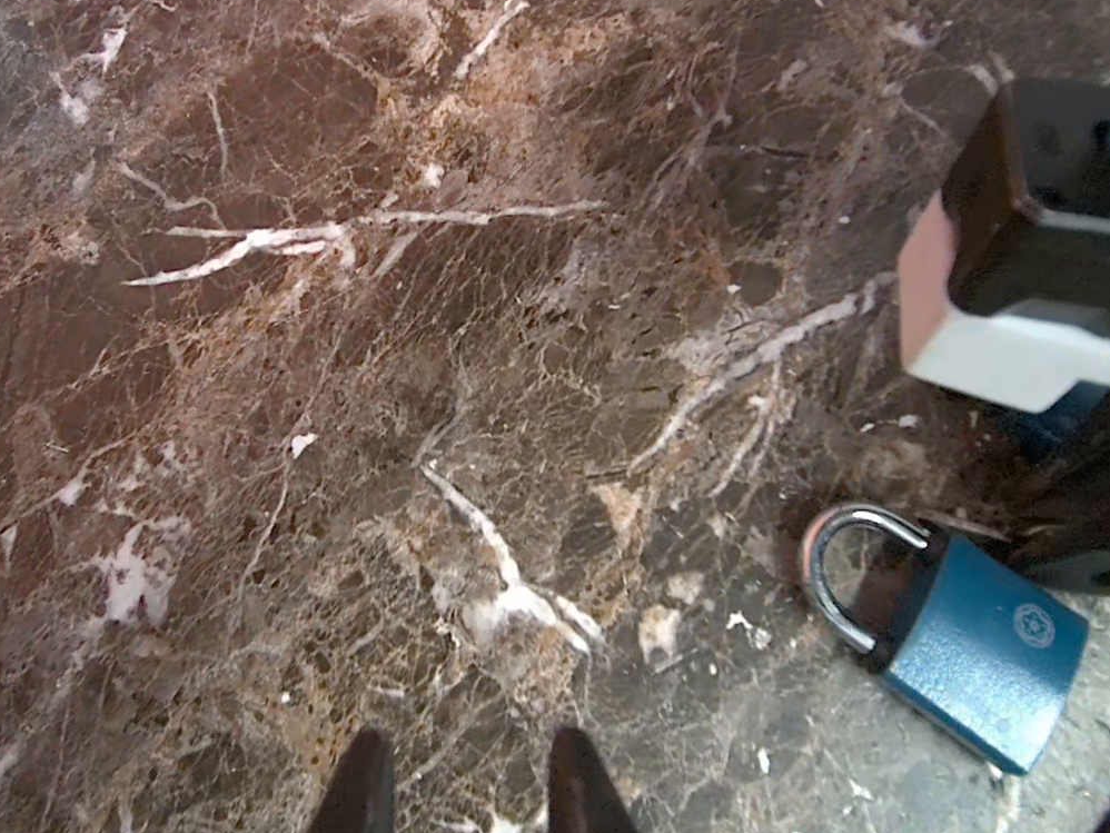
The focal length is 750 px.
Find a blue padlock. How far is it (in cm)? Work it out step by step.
Location: (979, 660)
Opposite edges: (893, 688), (985, 553)
Span in pixels = √((985 - 893)² + (688 - 553)²) = 163 px
Physical span ≈ 4.4 cm
Distance = focal length × physical span / span in pixels = 750 × 4.4 / 163 = 20.2 cm
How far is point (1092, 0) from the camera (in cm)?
28.0
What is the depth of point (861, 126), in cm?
26.9
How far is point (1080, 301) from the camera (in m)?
0.125
